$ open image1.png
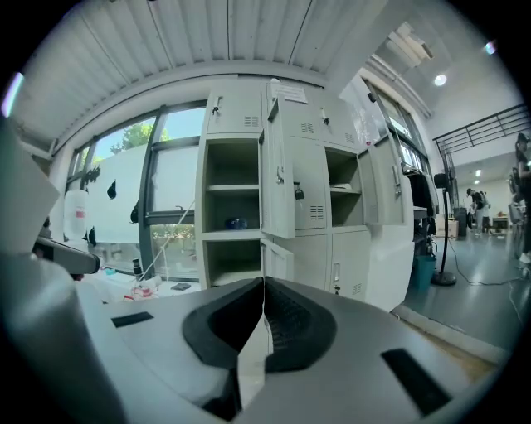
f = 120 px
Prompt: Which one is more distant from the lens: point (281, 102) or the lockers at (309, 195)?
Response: the lockers at (309, 195)

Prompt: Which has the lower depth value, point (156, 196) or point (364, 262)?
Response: point (364, 262)

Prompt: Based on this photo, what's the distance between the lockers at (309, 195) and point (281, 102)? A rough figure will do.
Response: around 382 millimetres

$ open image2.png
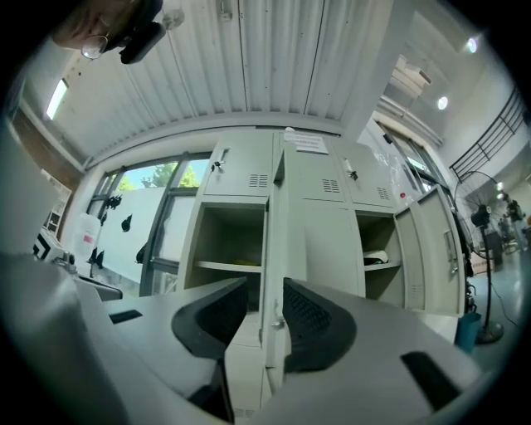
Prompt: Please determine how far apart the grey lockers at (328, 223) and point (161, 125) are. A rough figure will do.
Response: around 2485 millimetres

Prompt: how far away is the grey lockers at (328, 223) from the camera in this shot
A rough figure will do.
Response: around 403 millimetres

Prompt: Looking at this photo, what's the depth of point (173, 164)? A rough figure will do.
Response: around 1578 millimetres

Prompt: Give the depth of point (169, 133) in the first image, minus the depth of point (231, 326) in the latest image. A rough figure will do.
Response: 1111 millimetres

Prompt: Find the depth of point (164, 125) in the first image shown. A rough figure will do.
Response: around 1174 millimetres

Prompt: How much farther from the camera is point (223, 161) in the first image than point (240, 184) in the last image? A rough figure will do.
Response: 231 millimetres

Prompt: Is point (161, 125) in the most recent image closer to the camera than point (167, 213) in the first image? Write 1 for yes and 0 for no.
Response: 0

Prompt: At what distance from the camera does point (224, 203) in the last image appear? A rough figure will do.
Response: around 441 millimetres

